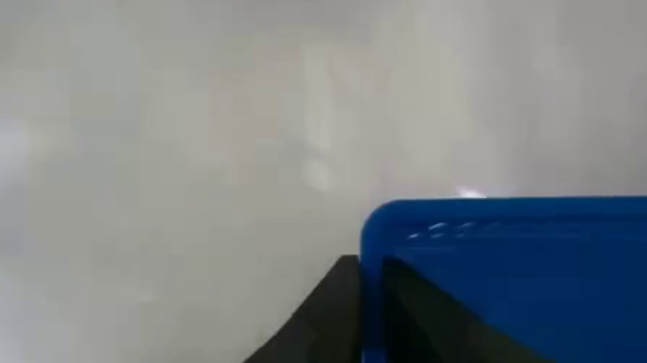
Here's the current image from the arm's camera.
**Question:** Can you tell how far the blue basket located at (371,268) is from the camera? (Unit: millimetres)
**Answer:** 97 millimetres

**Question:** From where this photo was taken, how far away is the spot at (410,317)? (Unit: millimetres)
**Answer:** 74 millimetres

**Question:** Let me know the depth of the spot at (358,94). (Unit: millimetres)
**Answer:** 217 millimetres

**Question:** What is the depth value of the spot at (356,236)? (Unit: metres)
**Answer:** 0.204 metres

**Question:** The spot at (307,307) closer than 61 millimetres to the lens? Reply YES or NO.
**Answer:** NO

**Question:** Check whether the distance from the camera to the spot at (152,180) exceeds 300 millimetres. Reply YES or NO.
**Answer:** NO

